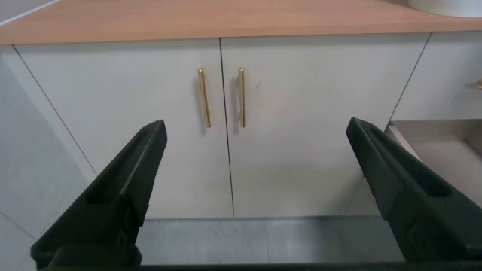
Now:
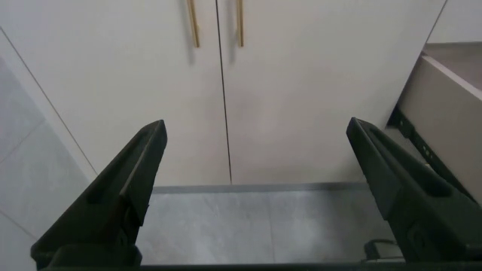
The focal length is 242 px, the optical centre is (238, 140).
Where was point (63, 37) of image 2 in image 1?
[101, 116]
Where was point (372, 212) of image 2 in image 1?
[356, 240]
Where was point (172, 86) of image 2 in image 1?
[187, 148]
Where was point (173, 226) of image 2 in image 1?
[184, 252]
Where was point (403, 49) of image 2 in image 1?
[375, 122]
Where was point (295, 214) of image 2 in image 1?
[289, 241]
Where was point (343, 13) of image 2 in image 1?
[324, 100]
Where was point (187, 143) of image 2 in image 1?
[197, 187]
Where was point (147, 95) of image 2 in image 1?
[165, 155]
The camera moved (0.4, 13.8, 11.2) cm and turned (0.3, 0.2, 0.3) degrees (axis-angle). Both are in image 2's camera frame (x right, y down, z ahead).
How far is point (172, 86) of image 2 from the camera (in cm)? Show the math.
In image 1: (187, 148)
Lens distortion: small
With the camera's turn undone = (187, 148) rotated by (-0.3, -0.2, -0.3) degrees = (186, 150)
Shift in y = 150 - 86 = 64 px
Pixels from centre = 150 - 140 = 10 px
Depth = (focal length * move down - pixels from centre * move ahead) / shift = (242 * 13.8 - 10 * 11.2) / 64 = (3339.6 - 112) / 64 = 3227.6 / 64 = 50.4 cm
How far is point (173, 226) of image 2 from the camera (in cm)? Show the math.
In image 1: (184, 252)
Lens distortion: small
With the camera's turn undone = (184, 252) rotated by (-0.3, -0.2, -0.3) degrees = (184, 254)
Shift in y = 254 - 226 = 28 px
Pixels from centre = 254 - 140 = 114 px
Depth = (focal length * move down - pixels from centre * move ahead) / shift = (242 * 13.8 - 114 * 11.2) / 28 = (3339.6 - 1276.8) / 28 = 2062.8 / 28 = 73.7 cm
